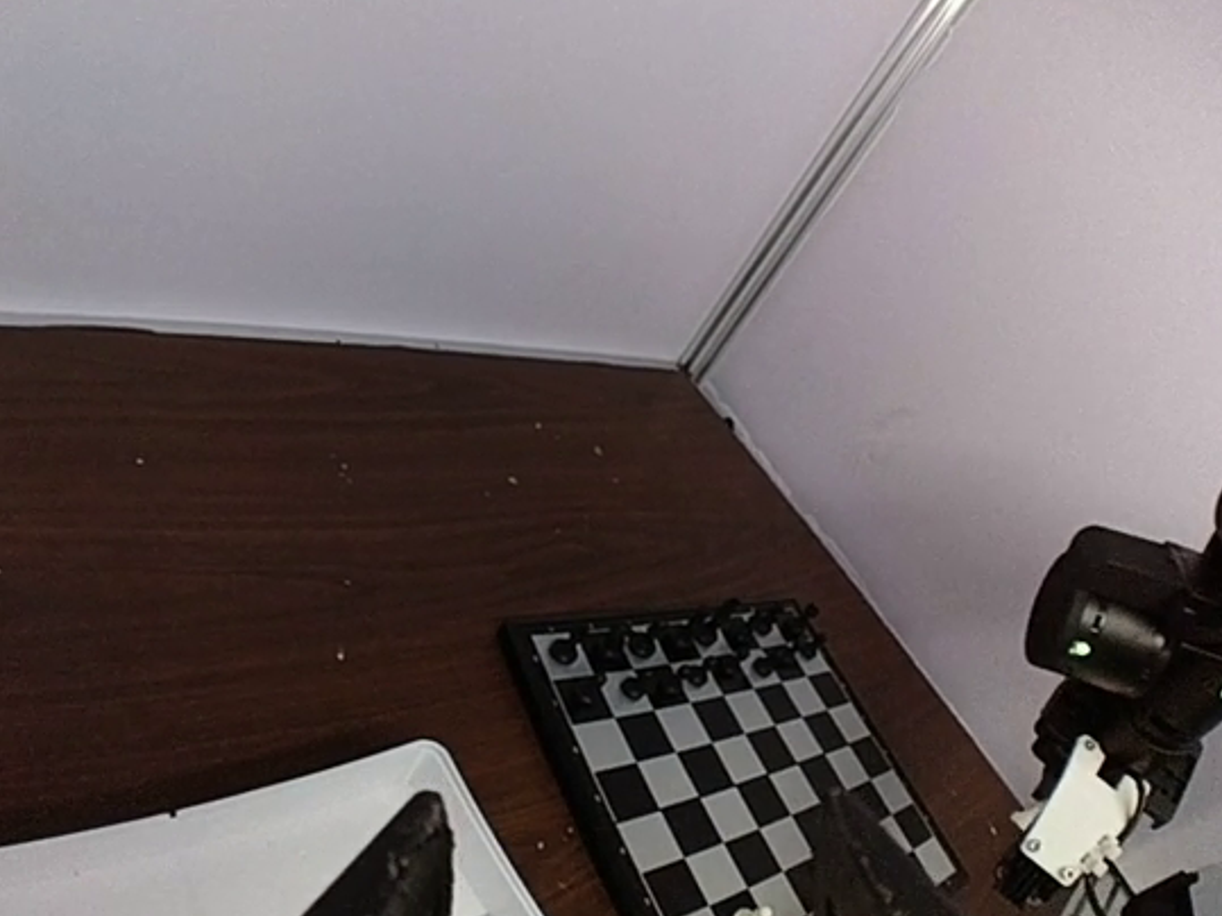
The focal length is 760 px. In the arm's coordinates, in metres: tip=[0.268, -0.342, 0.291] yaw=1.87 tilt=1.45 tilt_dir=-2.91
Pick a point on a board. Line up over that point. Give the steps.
Board: at (694, 783)
Where the gripper would land: below the image
Gap right in the image: about 0.184 m
Gap up in the image: about 0.203 m
Image right, in the arm's axes = (cos(yaw), sin(yaw)) = (cos(1.87), sin(1.87)) = (-0.295, 0.956)
Image up, in the arm's axes = (-sin(yaw), cos(yaw)) = (-0.956, -0.295)
Move = gap right * image right + gap up * image up = 0.184 * (-0.295, 0.956) + 0.203 * (-0.956, -0.295) = (-0.248, 0.116) m
Goal = tip + move = (0.268, -0.342) + (-0.248, 0.116) = (0.020, -0.226) m
Length of the move = sqrt((-0.248)^2 + 0.116^2) = 0.274 m
Lined up to begin with (within 0.02 m)? 0.274 >= 0.02, so no
